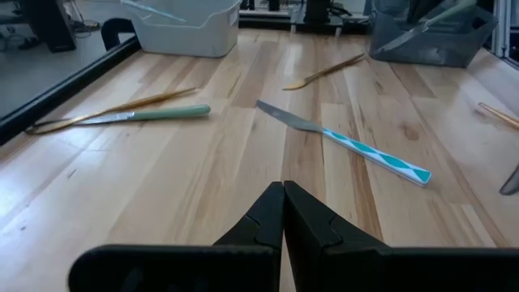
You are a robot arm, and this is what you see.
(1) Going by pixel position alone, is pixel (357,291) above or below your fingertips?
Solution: below
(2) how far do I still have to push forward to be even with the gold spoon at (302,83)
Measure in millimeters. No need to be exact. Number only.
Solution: 340
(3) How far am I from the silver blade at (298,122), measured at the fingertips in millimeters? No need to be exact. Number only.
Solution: 239
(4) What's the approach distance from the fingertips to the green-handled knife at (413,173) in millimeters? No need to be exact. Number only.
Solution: 137
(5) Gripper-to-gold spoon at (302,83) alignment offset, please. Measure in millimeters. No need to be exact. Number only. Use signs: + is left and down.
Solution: -55, -8
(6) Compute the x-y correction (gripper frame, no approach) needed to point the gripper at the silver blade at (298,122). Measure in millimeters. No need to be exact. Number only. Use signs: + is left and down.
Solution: -37, 30
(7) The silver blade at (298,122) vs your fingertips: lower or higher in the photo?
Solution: higher
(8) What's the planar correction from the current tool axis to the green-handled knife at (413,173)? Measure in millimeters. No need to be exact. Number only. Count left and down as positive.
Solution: -139, 55
